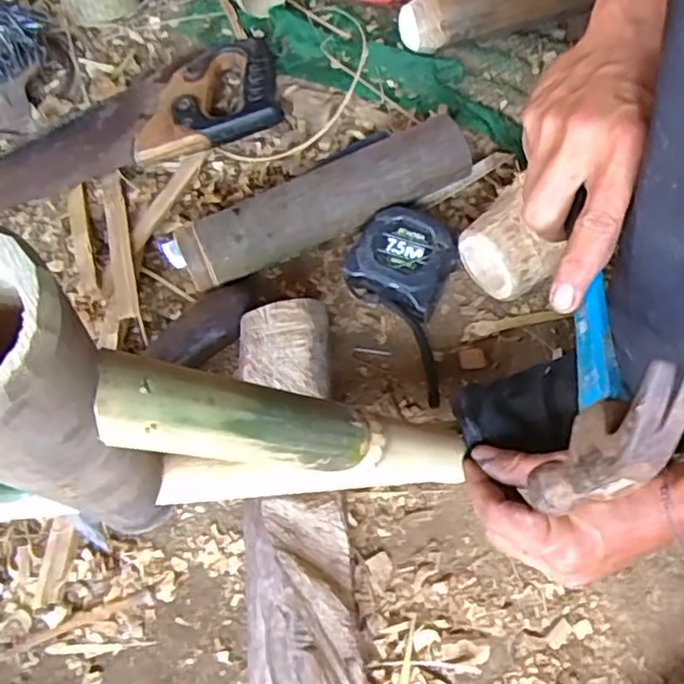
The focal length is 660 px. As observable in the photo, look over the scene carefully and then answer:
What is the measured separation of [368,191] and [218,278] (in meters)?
0.15

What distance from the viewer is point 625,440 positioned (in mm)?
262

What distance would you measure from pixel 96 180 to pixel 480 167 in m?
0.36

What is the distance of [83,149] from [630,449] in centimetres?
56.8

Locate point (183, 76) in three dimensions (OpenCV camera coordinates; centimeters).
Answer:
(-15.8, -26.5, 65.9)

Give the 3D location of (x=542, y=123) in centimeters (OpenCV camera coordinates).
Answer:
(10.7, -11.7, 34.8)

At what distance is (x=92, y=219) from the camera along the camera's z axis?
60.9cm

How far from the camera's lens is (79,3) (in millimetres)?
673

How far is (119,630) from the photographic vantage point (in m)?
0.47

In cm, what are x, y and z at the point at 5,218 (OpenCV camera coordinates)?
(-31.0, -11.5, 61.9)

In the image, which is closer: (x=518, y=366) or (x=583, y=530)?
(x=583, y=530)

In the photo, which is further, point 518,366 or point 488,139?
point 488,139

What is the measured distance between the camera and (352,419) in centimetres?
33.0

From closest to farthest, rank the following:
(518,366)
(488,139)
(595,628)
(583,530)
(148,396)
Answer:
1. (148,396)
2. (583,530)
3. (595,628)
4. (518,366)
5. (488,139)

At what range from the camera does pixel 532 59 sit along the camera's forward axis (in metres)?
0.66

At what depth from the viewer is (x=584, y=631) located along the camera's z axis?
45.8cm

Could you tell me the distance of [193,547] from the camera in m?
0.49

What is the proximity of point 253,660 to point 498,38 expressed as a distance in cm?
60.6

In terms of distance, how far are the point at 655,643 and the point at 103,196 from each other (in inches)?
22.80

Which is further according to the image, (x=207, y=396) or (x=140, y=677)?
(x=140, y=677)

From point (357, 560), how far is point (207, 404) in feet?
0.89

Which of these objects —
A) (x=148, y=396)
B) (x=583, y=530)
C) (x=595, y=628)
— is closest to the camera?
(x=148, y=396)

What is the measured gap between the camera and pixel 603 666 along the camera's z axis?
45.0 centimetres
